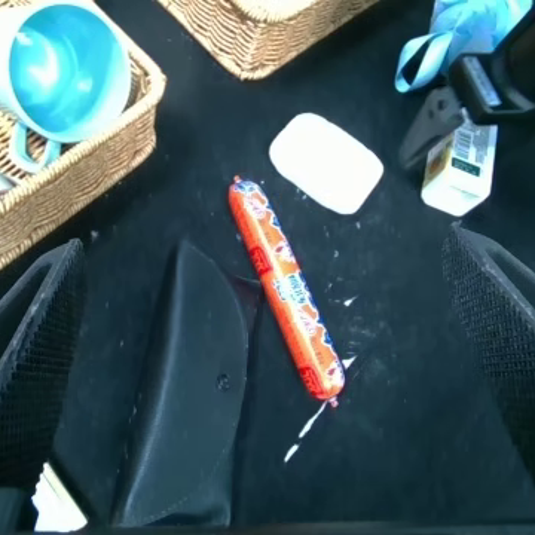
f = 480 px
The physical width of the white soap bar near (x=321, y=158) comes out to 9 centimeters.
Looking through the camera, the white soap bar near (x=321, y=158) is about 39 centimeters away.
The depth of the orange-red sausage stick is 31 centimeters.
